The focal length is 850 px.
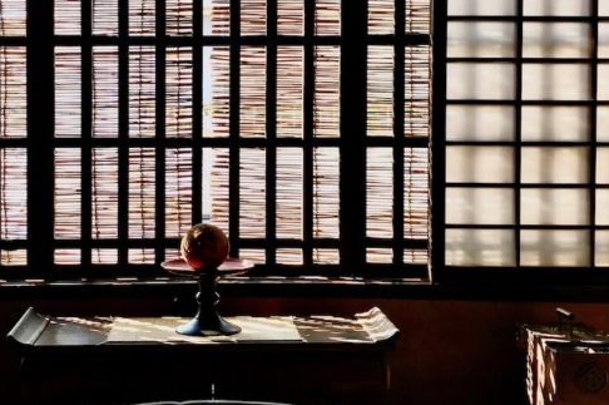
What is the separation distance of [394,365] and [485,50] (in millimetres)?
1655

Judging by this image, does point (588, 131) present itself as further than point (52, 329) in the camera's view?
Yes

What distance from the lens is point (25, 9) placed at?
416 centimetres

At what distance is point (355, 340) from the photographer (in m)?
3.75

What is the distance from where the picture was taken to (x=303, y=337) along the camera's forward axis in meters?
3.76

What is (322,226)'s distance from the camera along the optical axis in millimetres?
4483

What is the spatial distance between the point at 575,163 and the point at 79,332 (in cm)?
260

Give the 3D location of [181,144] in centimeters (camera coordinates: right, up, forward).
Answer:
(-64, 30, 435)

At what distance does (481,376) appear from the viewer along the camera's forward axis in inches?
177

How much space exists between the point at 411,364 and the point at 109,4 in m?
2.39

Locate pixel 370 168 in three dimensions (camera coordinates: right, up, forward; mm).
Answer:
(332, 178, 4469)

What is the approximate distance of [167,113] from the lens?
4.33 meters

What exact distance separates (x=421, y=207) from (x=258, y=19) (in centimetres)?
128

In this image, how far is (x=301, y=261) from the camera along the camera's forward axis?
4.48 metres

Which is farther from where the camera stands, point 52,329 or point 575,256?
point 575,256

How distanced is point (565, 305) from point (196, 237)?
1.97 meters

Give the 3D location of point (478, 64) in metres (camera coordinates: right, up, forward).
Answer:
(0.86, 0.70, 4.39)

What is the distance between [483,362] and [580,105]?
4.53 feet

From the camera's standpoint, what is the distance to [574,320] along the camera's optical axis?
4.48m

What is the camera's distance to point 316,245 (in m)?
4.48
